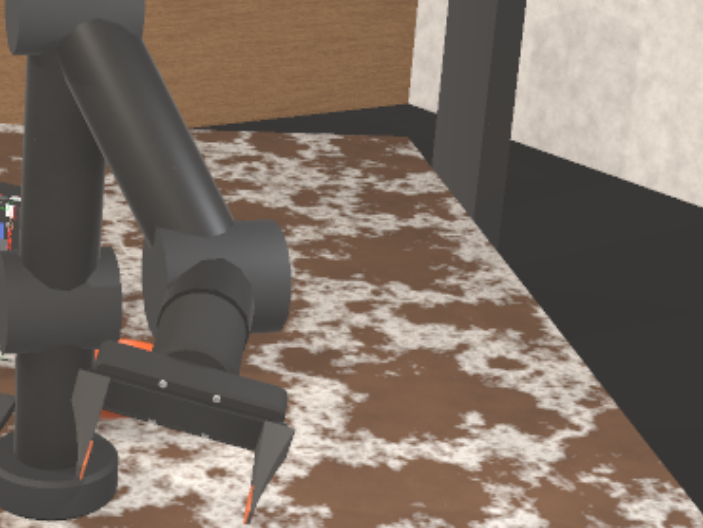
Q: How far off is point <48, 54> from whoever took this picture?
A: about 1.035 m
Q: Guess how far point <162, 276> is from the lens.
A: about 1.013 m
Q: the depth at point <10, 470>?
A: about 1.168 m
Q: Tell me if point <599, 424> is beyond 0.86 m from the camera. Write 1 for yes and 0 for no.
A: 1
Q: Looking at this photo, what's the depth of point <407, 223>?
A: about 1.967 m
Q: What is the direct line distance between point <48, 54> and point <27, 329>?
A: about 0.218 m
